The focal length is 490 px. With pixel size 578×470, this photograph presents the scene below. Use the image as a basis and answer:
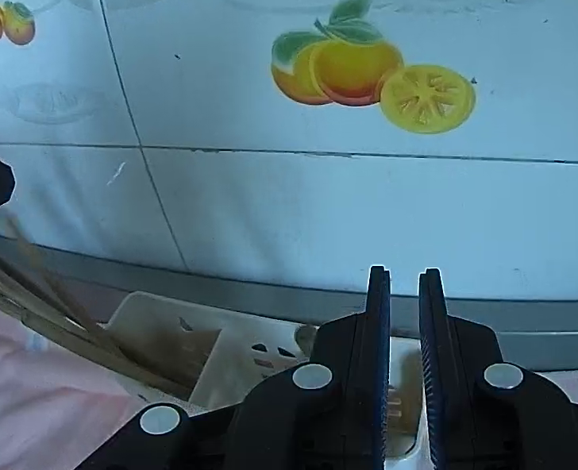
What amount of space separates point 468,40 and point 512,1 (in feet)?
0.088

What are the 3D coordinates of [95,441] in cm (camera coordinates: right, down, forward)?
(-17.9, 18.6, 38.6)

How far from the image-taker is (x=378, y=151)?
24.7cm

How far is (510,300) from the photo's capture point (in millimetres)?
293

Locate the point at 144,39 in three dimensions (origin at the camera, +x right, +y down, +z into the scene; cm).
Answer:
(-8.2, -10.1, 24.3)

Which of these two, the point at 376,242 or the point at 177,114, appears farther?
the point at 376,242

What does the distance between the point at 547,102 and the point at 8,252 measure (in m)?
0.469

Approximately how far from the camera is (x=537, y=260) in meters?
0.265

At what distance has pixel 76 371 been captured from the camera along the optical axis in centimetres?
42.3

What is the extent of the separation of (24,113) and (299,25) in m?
0.225

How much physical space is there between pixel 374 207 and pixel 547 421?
8.38 inches

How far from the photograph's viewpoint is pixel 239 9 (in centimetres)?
21.6

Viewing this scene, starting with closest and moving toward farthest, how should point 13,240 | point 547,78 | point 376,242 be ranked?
point 547,78
point 376,242
point 13,240

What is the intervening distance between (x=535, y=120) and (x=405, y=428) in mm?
179

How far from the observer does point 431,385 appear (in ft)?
0.274

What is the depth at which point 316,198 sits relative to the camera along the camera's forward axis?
28.1cm

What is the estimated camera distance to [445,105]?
0.218m

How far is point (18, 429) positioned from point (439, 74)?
472 mm

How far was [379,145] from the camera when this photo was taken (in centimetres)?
24.4

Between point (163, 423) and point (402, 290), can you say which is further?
point (402, 290)

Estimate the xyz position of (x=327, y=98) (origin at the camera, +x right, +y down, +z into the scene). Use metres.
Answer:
(0.018, -0.067, 0.235)

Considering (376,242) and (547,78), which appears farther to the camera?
(376,242)

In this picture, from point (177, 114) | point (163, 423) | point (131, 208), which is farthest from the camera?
point (131, 208)
